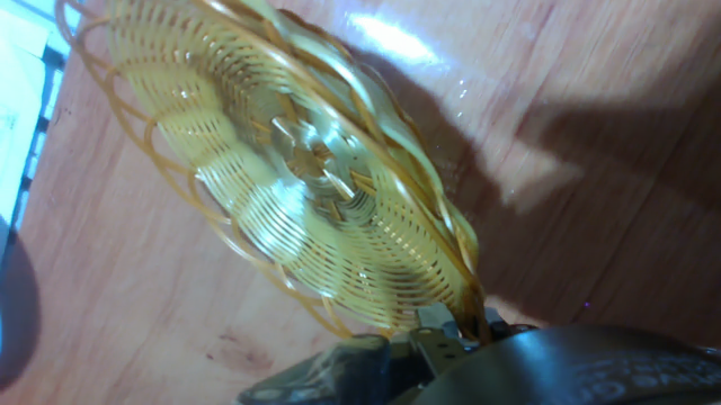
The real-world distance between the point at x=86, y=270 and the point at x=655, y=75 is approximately 0.377 meters.
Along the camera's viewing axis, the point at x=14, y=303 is 0.377 meters out.
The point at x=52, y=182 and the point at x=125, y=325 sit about 0.110 meters from each other.
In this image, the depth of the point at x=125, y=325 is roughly 0.365 meters.
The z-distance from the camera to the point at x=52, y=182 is 0.346 meters.
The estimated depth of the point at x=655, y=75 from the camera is 0.269 meters.
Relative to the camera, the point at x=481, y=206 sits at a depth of 0.302 meters.
